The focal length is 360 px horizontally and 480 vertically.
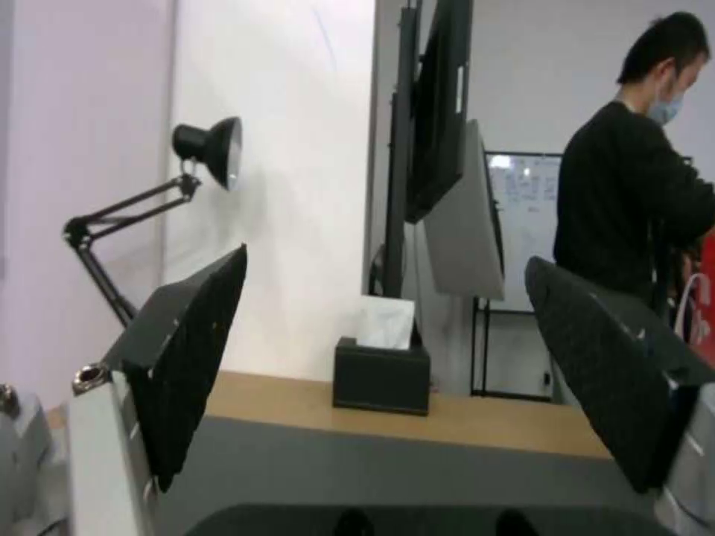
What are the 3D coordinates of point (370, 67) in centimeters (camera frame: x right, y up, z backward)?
(4.0, 39.0, -92.0)

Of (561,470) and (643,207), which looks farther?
(643,207)

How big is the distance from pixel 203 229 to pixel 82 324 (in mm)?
356

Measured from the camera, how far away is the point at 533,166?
274.6 centimetres

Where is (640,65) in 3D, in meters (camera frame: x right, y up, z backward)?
(1.052, 0.568, -1.314)

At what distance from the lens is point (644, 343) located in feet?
0.271

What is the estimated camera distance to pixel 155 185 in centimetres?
91.8

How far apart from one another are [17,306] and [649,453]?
1266 millimetres

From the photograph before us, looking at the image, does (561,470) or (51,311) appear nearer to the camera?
(561,470)

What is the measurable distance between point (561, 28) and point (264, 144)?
292.9cm

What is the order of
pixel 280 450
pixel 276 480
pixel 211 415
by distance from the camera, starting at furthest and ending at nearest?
pixel 211 415 > pixel 280 450 > pixel 276 480

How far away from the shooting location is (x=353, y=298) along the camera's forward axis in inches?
36.22

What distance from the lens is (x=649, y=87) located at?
1.298 meters

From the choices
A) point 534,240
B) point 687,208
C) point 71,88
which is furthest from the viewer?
point 534,240

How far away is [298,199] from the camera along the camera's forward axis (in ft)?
3.052

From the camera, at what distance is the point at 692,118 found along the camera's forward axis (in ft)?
8.946

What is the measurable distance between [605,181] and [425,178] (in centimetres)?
72.9

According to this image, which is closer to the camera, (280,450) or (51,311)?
(280,450)

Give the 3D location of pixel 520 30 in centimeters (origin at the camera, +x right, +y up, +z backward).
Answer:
(133.0, 145.5, -287.8)

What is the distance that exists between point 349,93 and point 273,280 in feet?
1.337

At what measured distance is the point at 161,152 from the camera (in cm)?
92.1

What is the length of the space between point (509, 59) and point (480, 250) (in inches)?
65.16

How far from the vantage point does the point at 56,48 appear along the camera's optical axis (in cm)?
92.2
